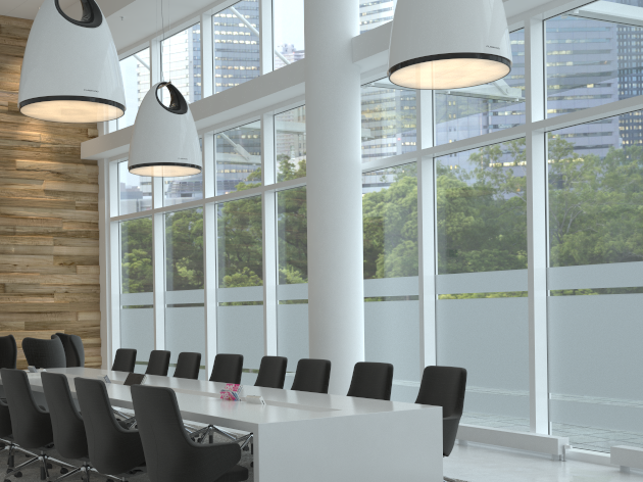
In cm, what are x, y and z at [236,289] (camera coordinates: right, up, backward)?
(-129, -73, -1364)

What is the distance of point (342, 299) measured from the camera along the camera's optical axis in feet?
34.4

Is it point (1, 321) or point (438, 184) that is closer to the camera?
point (438, 184)

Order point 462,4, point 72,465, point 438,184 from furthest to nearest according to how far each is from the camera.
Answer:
point 438,184 > point 72,465 > point 462,4

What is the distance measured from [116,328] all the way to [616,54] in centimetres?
1062

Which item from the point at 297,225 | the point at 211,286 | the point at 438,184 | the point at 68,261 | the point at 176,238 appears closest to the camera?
the point at 438,184

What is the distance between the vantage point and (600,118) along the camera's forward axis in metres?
8.60

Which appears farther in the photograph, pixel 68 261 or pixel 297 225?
pixel 68 261

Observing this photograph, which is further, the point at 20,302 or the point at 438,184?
the point at 20,302

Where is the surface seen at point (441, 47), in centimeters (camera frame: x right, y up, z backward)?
(80, 129, -630)

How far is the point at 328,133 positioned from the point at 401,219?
1.33m

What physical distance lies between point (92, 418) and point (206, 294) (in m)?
8.01

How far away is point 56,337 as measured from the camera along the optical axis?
39.1 ft

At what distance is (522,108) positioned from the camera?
9397 millimetres

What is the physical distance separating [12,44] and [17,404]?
1046 centimetres

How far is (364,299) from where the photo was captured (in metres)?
11.3

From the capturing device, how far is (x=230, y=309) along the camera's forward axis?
1375cm

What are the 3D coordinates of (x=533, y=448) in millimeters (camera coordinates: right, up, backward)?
(1991, -1960, -8572)

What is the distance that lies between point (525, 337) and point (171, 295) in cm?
742

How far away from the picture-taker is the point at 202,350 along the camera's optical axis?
14315mm

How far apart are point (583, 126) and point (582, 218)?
85 centimetres

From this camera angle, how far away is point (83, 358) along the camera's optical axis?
13.1m

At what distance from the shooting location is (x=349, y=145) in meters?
10.7
